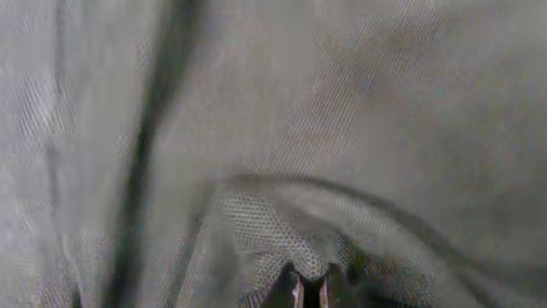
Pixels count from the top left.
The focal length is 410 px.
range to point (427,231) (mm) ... 120
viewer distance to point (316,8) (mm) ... 114
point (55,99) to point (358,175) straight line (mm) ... 84
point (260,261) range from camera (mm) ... 113
